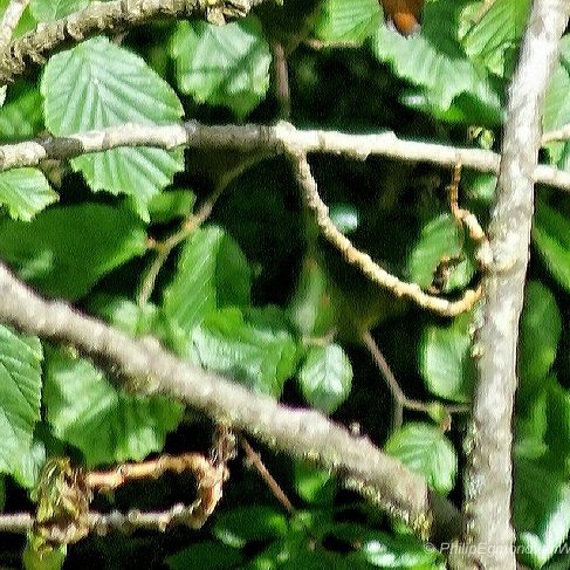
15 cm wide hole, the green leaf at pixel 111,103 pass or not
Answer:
Yes
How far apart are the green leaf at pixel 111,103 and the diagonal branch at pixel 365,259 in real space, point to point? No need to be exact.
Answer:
17 cm
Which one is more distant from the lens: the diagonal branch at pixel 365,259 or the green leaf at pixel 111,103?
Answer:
The green leaf
